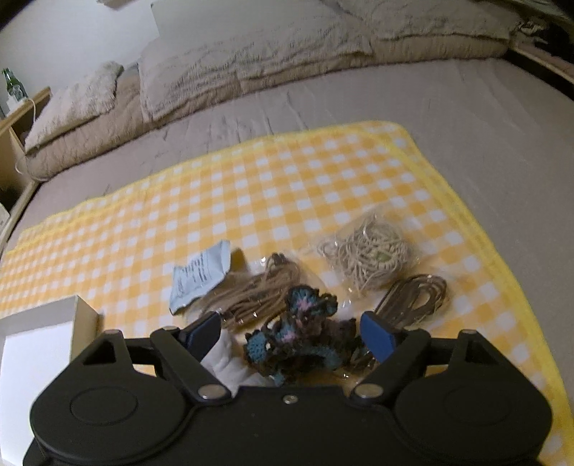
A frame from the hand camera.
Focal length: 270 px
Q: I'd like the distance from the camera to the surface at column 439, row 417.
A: 42 millimetres from the camera.
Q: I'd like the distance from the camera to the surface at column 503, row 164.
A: 333 millimetres from the camera.
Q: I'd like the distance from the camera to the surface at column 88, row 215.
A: 431 millimetres from the camera.
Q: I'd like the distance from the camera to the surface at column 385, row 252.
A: 251 millimetres from the camera.
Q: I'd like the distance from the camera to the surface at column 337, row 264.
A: 277 millimetres from the camera.
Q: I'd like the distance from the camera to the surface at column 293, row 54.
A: 605 millimetres from the camera.
